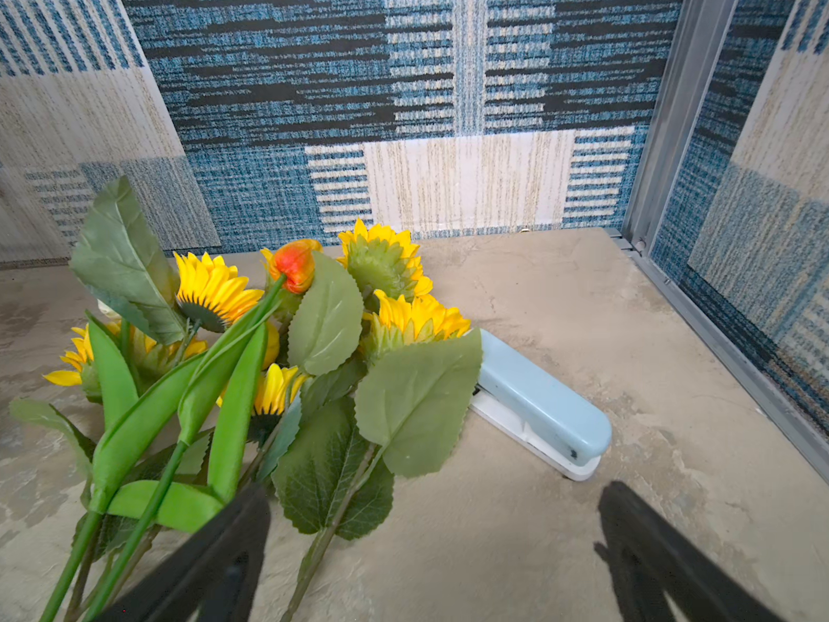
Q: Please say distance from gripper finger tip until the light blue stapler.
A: 0.131 meters
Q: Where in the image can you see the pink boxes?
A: not in the image
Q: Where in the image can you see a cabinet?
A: not in the image
